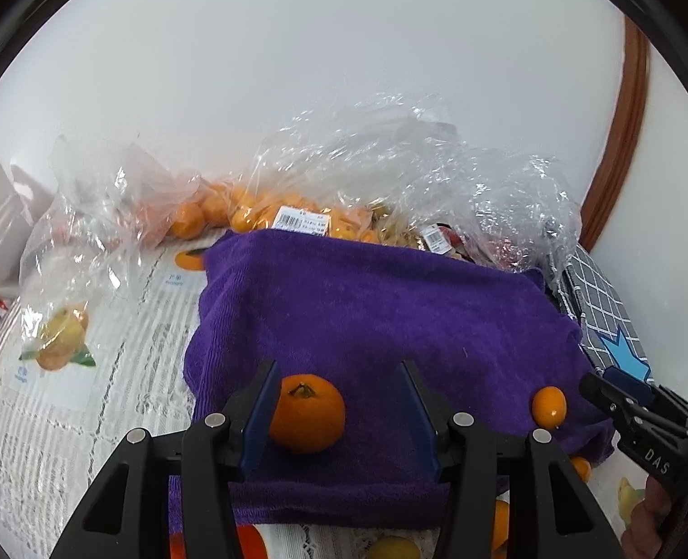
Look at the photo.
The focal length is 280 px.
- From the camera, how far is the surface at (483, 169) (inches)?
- 13 in
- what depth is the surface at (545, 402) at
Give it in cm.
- 16 cm
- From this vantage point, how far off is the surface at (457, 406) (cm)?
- 17 cm
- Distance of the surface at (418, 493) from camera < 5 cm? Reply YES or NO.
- NO
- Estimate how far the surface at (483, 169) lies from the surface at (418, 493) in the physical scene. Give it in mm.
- 365 mm
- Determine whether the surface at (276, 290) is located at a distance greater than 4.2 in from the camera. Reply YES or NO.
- YES
